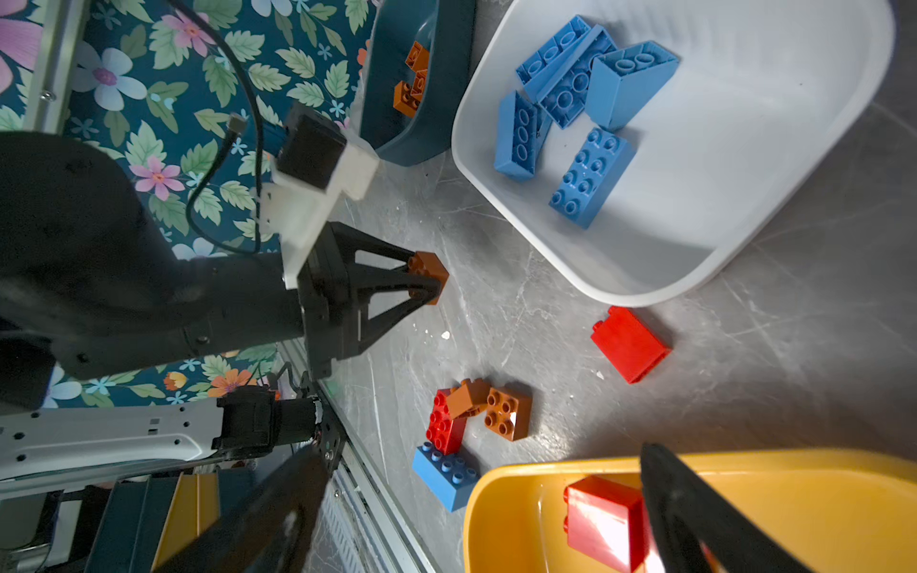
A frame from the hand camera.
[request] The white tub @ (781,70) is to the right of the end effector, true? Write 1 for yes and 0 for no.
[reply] 1
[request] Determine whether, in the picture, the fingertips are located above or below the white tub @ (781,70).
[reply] below
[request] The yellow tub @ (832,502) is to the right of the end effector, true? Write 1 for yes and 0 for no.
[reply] 1
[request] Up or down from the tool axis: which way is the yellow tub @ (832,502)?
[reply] down
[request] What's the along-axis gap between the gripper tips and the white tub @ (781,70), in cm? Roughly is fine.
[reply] 15cm
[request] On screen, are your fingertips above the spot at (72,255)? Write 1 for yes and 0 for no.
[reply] 0
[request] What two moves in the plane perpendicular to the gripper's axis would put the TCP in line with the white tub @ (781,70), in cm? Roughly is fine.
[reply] right 17cm, then up 10cm
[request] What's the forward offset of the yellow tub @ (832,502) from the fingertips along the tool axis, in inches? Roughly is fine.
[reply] 1in
